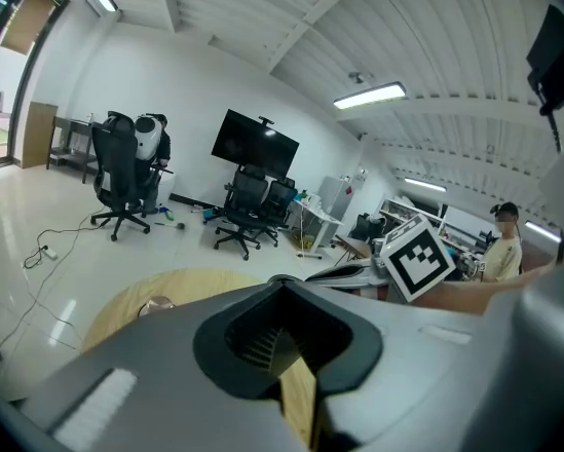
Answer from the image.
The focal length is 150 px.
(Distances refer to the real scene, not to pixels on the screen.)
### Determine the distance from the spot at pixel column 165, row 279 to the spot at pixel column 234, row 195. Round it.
1.9 m

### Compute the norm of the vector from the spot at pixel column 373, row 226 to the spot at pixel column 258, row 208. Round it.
2.3 m

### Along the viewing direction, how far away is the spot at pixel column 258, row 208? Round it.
2.3 m

